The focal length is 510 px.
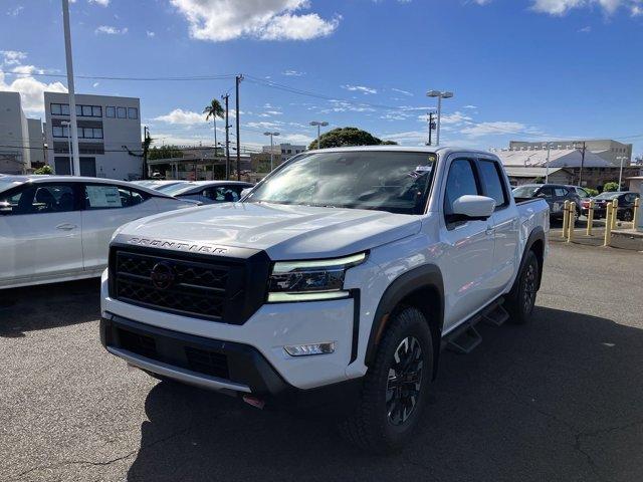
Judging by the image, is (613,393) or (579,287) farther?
(579,287)

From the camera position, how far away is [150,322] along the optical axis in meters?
2.81

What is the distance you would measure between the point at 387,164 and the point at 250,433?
2177 millimetres

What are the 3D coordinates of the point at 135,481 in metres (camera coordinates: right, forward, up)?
(-1.00, 2.74, -1.29)

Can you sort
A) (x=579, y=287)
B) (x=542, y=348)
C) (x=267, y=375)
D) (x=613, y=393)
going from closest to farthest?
1. (x=267, y=375)
2. (x=613, y=393)
3. (x=542, y=348)
4. (x=579, y=287)

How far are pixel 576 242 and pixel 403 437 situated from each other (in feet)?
40.9

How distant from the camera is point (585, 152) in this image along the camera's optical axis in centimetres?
7969

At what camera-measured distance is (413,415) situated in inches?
126

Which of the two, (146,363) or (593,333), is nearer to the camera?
(146,363)

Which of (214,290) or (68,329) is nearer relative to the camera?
(214,290)

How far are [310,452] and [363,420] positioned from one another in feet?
1.62

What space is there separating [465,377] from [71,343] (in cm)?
363

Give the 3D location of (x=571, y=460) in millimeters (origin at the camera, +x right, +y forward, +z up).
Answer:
(1484, 3051, -1305)

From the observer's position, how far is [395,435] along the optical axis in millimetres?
2979

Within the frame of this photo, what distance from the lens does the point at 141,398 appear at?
3736mm

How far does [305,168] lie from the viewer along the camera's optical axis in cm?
440

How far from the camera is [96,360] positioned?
4449 mm

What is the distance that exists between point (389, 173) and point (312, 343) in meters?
1.79

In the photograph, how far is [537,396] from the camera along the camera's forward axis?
3938mm

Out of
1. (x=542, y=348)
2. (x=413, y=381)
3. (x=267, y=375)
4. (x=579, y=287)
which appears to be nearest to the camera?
(x=267, y=375)

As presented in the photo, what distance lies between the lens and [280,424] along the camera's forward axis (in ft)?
11.1

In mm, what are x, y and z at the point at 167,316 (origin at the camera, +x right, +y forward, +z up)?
(-822, 2736, -404)

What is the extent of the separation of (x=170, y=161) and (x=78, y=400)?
2761 inches
